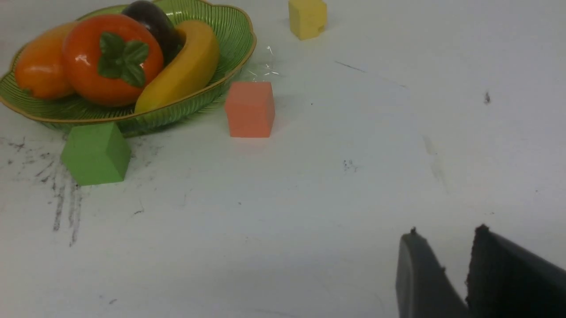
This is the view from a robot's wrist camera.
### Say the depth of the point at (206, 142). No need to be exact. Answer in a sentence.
The camera is separated from the point at (206, 142) by 0.35 metres.

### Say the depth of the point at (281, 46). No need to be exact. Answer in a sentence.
The camera is separated from the point at (281, 46) by 0.47 metres.

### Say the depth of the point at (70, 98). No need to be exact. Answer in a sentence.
The camera is separated from the point at (70, 98) by 0.41 metres.

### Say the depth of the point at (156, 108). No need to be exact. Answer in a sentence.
The camera is separated from the point at (156, 108) by 0.33 metres.

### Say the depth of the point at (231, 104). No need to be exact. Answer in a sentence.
The camera is separated from the point at (231, 104) by 0.33 metres.

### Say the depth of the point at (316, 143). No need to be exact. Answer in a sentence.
The camera is separated from the point at (316, 143) by 0.34 metres.

